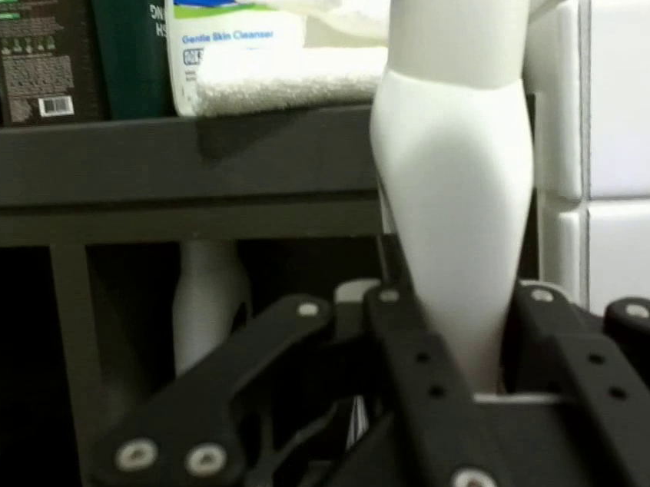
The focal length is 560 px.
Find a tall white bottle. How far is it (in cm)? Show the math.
Location: (450, 128)
Opposite edges: (376, 166), (531, 164)
Apparent size = sqrt((531 - 376)^2 + (166 - 164)^2) = 155 px
True size ≈ 3.6 cm
Depth = focal length * true size / apparent size = 560 * 3.6 / 155 = 13.0 cm
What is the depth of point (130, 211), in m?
0.271
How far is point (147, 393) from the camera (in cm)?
33.4
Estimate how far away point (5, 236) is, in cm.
28.4
